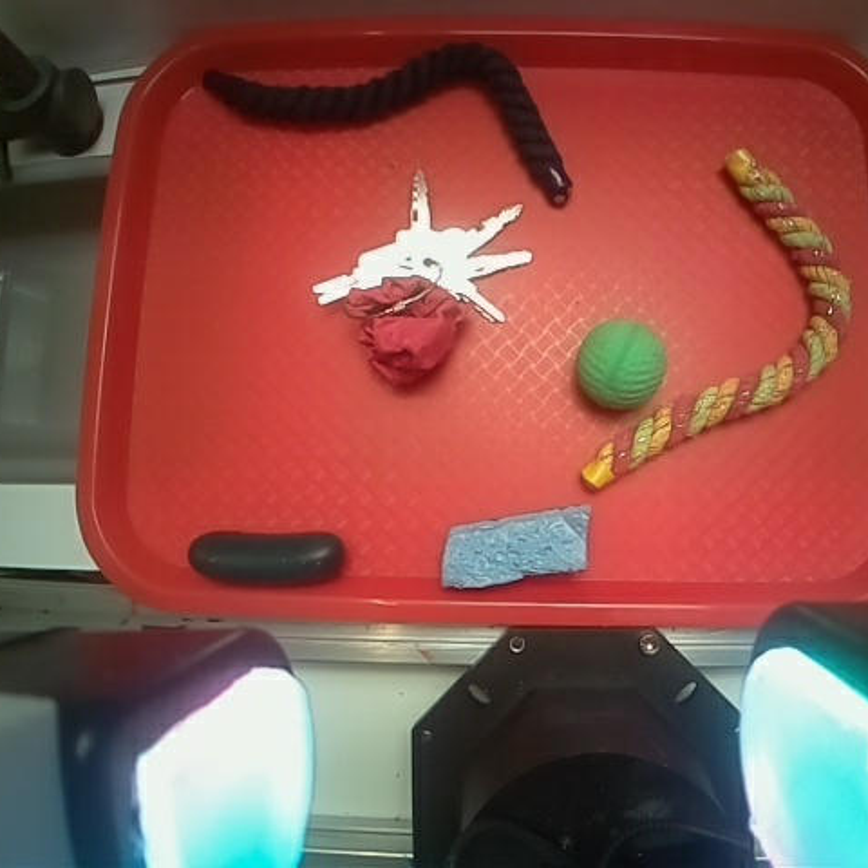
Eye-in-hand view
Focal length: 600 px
the pickle width estimate (cm) = 2.3
the whole tray at (574,245) ↔ the pickle at (264,557) distance (cm) = 21.0
the pickle size along longest axis (cm) = 7.0
the whole tray distance to camera (cm) = 29.8
